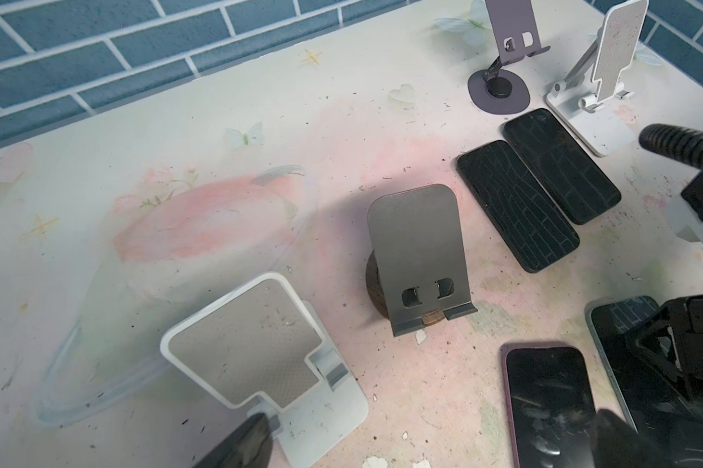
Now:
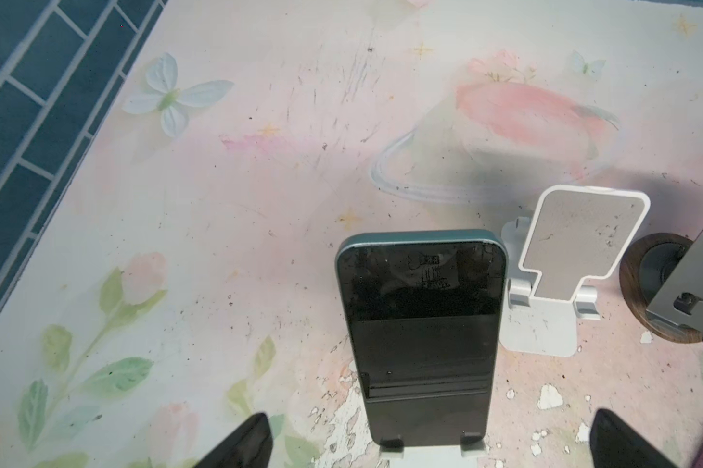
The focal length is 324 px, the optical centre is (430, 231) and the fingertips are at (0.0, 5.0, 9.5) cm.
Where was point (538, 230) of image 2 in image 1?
[205, 374]
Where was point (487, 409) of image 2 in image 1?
out of view
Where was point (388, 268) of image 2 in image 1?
out of view
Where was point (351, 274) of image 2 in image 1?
out of view
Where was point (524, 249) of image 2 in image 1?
[217, 394]
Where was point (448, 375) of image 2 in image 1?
out of view
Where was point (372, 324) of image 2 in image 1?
out of view
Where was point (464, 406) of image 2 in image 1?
out of view
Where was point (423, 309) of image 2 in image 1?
out of view
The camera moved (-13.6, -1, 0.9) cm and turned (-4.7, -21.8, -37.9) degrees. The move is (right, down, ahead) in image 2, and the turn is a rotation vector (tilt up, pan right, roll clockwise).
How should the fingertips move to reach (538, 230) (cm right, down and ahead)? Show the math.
In image 1: (205, 374)
Lens distortion: small
With the camera's turn undone = (205, 374) rotated by (4.7, 21.8, 37.9) degrees = (328, 223)
Parallax in x = 328 - 538 = -210 px
Pixels from centre = 328 - 430 = -102 px
Depth = (focal length * move right - pixels from centre * move ahead) / parallax = (324 * (-13.6) - (-102) * 0.9) / (-210) = (-4406.4 - (-91.8)) / (-210) = -4314.6 / (-210) = 20.5 cm
Right of the camera = (x - centre x) * depth / focal length = (538 - 430) * 20.5 / 324 = 6.8 cm
Down from the camera = (y - centre y) * depth / focal length = (230 - 231) * 20.5 / 324 = -0.1 cm
Offset = (right, down, depth) - fingertips = (6.8, -0.1, 20.5) - (0.0, 5.0, 9.5) = (6.8, -5.1, 11.0) cm
Between the fingers? no
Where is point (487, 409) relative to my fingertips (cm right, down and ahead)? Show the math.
In image 1: out of view, so can't triangulate
Depth by eye ~ 18.4 cm
Right of the camera ~ 3.2 cm
Down from the camera ~ 9.5 cm
Offset = (right, down, depth) - fingertips = (3.2, 9.5, 18.4) - (0.0, 5.0, 9.5) = (3.2, 4.5, 8.9) cm
Between the fingers? no
